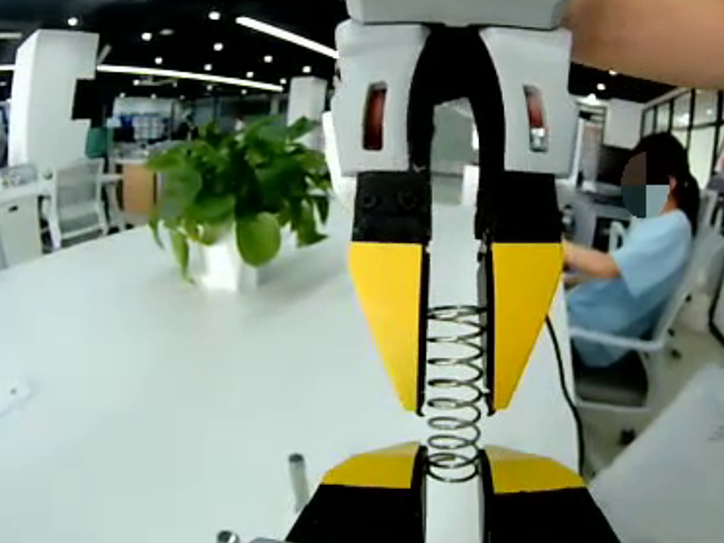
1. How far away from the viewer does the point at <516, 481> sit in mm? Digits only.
82
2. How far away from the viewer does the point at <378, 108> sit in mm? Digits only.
123
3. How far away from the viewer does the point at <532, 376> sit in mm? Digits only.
475
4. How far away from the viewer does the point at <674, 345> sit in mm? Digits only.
2281
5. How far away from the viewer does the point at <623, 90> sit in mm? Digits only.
4761
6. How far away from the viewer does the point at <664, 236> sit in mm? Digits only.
879
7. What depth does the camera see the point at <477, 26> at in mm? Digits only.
120
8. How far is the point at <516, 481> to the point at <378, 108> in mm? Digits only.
113
